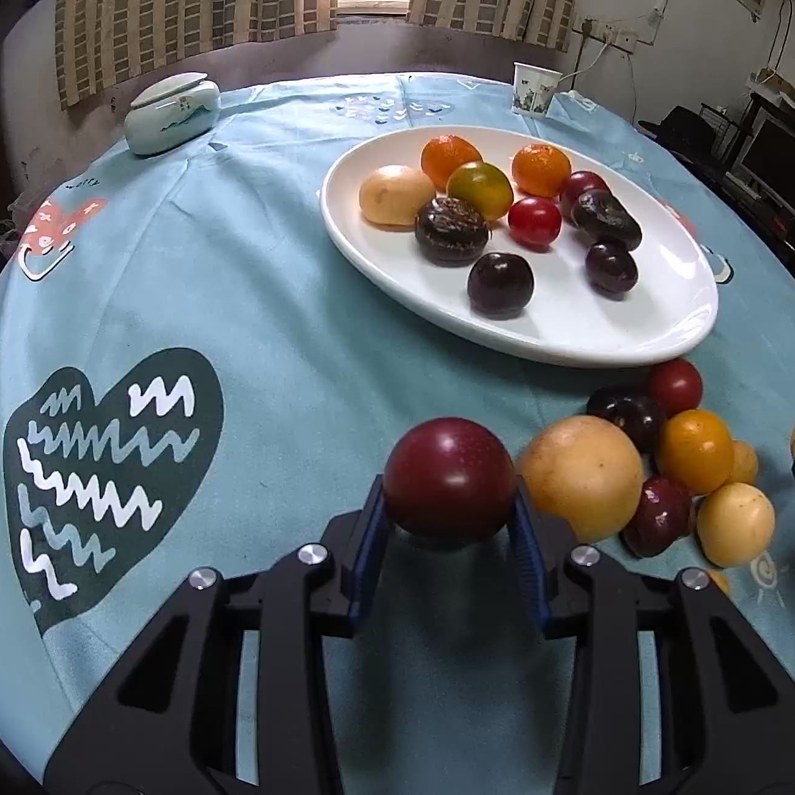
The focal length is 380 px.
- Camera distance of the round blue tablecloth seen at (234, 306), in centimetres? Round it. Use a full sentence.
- The depth of the round blue tablecloth seen at (234, 306) is 17 centimeters.
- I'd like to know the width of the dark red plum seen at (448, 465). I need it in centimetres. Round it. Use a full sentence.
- The physical width of the dark red plum seen at (448, 465) comes out to 4 centimeters.
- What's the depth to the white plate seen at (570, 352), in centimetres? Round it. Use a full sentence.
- The distance between the camera and the white plate seen at (570, 352) comes out to 13 centimeters.
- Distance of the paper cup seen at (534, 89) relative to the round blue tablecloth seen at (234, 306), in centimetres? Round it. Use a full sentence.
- The round blue tablecloth seen at (234, 306) and the paper cup seen at (534, 89) sit about 50 centimeters from each other.
